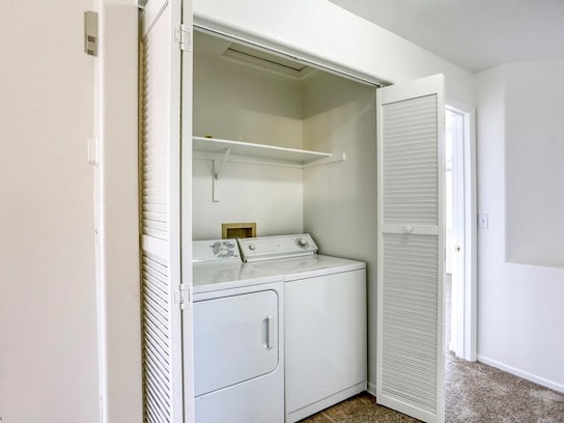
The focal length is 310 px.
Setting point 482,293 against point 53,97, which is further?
point 482,293

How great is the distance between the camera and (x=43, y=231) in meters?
1.19

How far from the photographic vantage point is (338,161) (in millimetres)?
2578

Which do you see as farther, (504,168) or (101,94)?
(504,168)

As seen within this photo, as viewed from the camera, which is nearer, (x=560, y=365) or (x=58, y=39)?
(x=58, y=39)

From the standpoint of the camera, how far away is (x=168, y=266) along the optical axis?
3.16 feet

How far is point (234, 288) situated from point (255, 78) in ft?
6.21

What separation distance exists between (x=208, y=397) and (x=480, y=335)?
2.45m

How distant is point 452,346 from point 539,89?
2.35 metres

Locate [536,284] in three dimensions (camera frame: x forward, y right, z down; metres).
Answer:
(2.47, 1.97, 0.57)

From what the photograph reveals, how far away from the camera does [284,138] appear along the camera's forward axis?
9.49 ft

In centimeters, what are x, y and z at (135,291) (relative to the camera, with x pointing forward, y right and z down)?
(117, -56, 30)

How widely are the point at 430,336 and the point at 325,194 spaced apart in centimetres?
131

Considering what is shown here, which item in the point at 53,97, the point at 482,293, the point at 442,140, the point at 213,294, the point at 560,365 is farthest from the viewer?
the point at 482,293

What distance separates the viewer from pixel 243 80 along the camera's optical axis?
2.65 meters

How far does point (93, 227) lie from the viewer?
1285mm

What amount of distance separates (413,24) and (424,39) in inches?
10.4

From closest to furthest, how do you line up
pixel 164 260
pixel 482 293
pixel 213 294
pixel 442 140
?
pixel 164 260 < pixel 213 294 < pixel 442 140 < pixel 482 293

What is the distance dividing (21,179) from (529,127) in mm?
3436

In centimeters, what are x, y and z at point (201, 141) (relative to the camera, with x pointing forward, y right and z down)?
(200, -52, -45)

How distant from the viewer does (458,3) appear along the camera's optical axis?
182cm

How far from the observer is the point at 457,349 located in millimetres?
2879

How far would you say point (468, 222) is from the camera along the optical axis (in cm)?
276
